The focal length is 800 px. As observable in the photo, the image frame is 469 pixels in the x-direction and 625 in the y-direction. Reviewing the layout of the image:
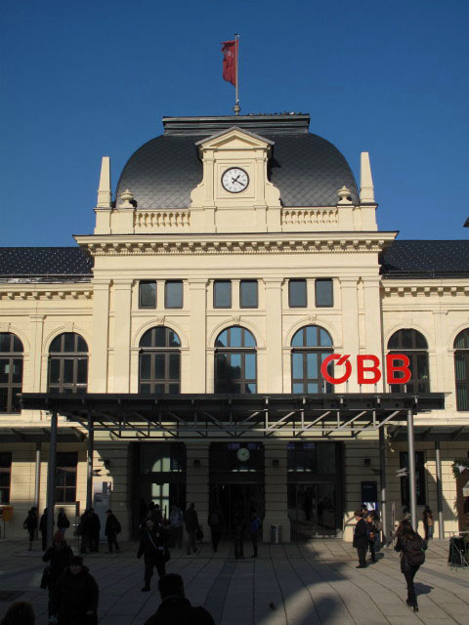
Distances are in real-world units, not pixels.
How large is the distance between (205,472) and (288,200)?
12.9 m

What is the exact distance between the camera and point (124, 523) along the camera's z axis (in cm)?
3391

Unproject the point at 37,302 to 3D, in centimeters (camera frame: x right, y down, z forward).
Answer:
(-933, -49, 3800)

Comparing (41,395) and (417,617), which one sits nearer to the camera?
(417,617)

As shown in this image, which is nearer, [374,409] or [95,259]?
[374,409]

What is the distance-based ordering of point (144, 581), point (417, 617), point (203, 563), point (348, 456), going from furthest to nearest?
point (348, 456) > point (203, 563) > point (144, 581) > point (417, 617)

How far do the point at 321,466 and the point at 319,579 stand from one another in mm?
14048

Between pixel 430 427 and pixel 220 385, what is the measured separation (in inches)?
357

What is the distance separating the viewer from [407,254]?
4209 cm

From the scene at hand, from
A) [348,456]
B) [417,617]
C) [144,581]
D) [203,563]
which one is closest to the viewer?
[417,617]

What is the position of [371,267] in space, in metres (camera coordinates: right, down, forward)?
(6.12, -2.03, 35.78)

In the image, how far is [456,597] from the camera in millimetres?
17953

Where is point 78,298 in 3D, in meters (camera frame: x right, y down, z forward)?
(-7.38, -0.67, 37.97)

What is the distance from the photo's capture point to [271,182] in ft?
123

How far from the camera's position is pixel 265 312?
35.6 m

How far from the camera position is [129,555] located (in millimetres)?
28844

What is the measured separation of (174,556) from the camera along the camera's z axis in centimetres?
2836

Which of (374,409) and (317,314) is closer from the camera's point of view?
(374,409)

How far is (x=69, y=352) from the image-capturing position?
37.7 metres

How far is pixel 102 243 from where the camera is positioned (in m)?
35.8

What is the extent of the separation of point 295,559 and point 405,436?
884 centimetres

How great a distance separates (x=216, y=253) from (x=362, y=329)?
7359mm

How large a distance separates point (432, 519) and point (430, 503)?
162cm
